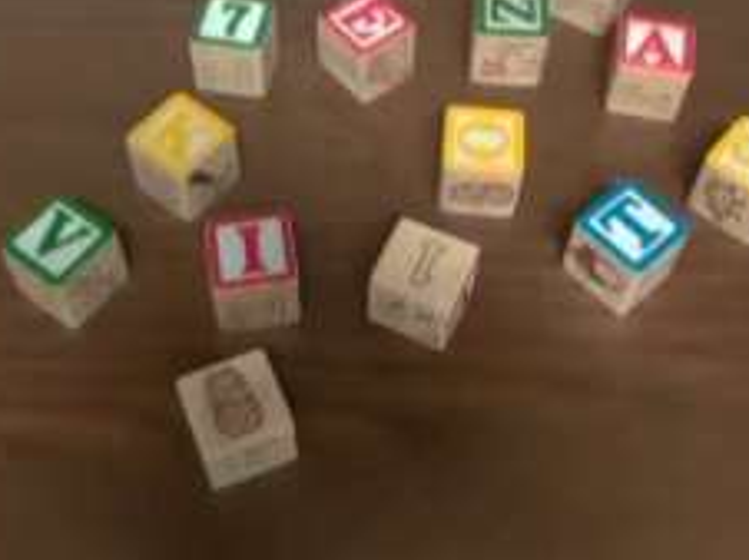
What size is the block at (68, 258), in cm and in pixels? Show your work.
Actual size ≈ 4.2 cm
Endpoints: (27, 217), (109, 299)
Size in pixels = sqrt((109 - 27)^2 + (299 - 217)^2) = 116 px
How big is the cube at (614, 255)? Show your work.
Actual size ≈ 4.0 cm
Endpoints: (588, 286), (662, 201)
Size in pixels = sqrt((662 - 588)^2 + (286 - 201)^2) = 113 px
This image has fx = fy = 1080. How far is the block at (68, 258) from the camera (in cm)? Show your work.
Depth = focal length * actual size / size in pixels = 1080 * 4.2 / 116 = 39.1 cm
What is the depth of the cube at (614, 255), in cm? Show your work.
Depth = focal length * actual size / size in pixels = 1080 * 4.0 / 113 = 38.2 cm
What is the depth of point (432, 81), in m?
0.46
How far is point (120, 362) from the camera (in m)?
0.39
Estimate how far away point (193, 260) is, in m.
0.41
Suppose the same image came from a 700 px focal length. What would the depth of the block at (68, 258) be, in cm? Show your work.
Depth = focal length * actual size / size in pixels = 700 * 4.2 / 116 = 25.3 cm
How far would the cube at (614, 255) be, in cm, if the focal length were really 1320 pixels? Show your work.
Depth = focal length * actual size / size in pixels = 1320 * 4.0 / 113 = 46.7 cm
